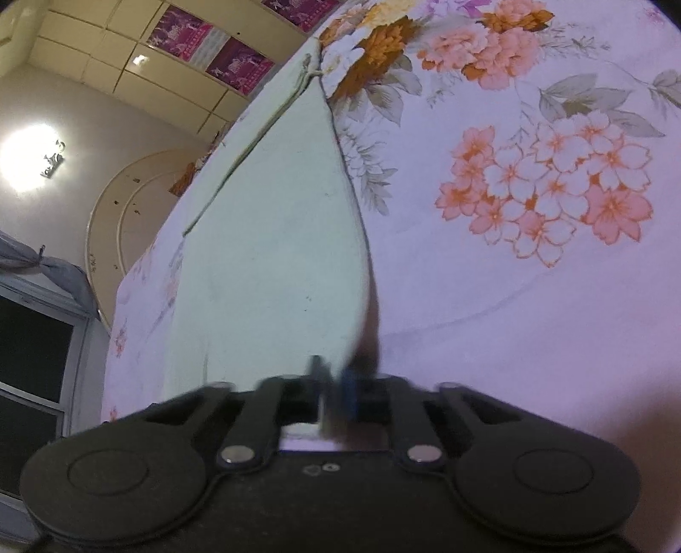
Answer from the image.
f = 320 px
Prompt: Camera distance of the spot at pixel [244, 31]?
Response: ~180.2 cm

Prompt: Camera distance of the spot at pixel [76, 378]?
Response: ~112.6 cm

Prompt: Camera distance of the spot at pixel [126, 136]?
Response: ~188.7 cm

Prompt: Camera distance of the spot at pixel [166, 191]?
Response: ~192.8 cm

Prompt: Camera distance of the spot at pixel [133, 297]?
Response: ~82.6 cm

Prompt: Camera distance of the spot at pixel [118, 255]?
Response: ~147.0 cm

